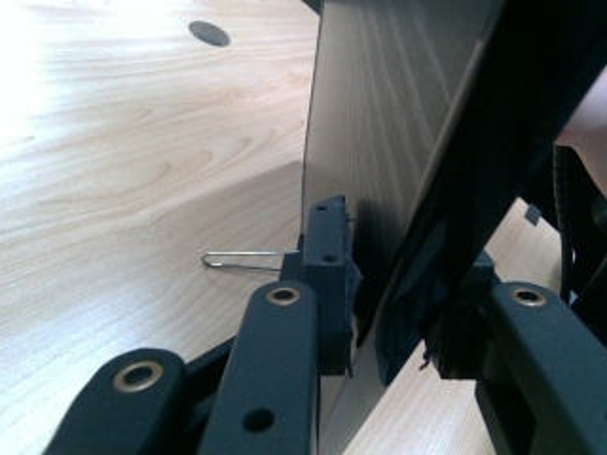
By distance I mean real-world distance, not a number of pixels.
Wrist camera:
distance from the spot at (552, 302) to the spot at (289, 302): 5 centimeters
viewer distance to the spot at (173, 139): 37 centimeters
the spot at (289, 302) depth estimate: 8 centimeters
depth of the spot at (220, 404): 5 centimeters
